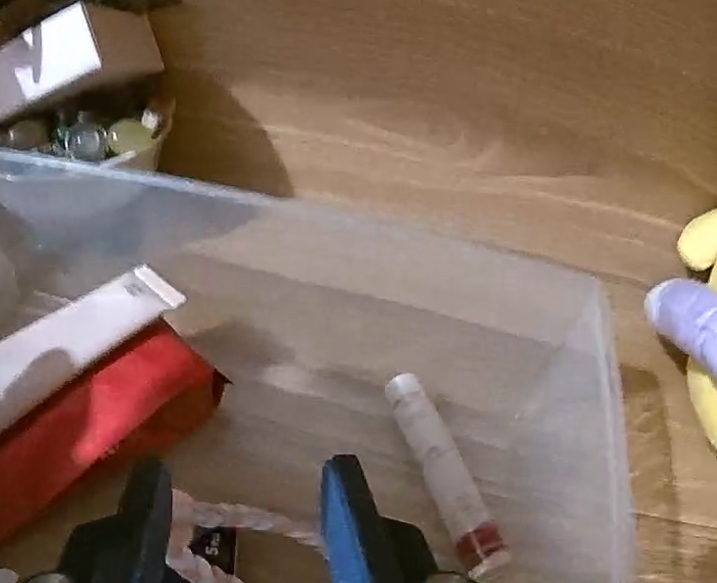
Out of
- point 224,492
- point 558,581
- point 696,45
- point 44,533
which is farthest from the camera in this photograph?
point 696,45

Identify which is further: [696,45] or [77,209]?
[696,45]

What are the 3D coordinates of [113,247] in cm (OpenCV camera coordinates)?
(-9.7, -1.8, 22.7)

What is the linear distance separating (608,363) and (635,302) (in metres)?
0.175

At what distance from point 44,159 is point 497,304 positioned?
0.584ft

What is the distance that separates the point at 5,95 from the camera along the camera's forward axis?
0.247 m

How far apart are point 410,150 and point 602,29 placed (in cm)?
12.2

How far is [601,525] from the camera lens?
13.2 cm

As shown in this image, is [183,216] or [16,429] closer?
[16,429]

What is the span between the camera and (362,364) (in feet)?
0.777

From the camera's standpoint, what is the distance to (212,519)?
0.176 m

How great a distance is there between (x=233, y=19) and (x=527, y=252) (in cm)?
20.3

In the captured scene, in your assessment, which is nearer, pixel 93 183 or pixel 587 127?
pixel 93 183

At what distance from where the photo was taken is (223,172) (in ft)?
1.122

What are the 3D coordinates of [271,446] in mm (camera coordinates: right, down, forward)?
(-31, 56, 214)

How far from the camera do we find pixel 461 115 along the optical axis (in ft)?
0.990

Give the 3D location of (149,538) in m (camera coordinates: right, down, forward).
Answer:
(-0.031, 0.038, 0.083)

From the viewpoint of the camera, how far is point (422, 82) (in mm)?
295

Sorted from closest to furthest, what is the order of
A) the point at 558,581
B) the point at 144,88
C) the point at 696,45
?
the point at 558,581 → the point at 696,45 → the point at 144,88

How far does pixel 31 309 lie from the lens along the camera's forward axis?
246mm

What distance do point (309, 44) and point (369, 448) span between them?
0.656ft

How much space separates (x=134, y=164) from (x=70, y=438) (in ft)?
0.476

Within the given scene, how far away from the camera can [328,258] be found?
21.1 cm
